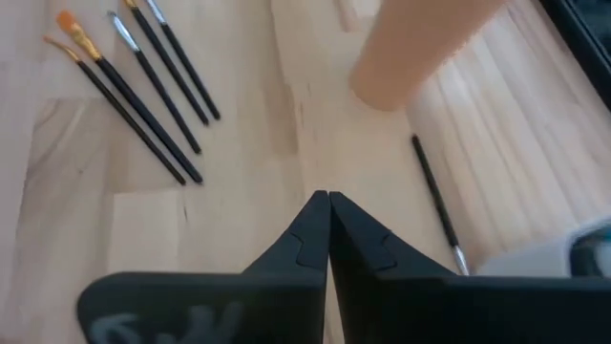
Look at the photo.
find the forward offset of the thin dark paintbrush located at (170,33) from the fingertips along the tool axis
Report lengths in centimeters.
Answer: 19.8
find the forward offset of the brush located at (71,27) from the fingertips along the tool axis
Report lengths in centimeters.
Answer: 17.9
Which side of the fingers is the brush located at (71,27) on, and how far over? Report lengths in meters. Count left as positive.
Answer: 0.200
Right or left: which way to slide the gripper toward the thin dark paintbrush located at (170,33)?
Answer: left
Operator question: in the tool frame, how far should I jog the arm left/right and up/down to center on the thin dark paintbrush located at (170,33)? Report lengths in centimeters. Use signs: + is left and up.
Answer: 12.7, 7.5
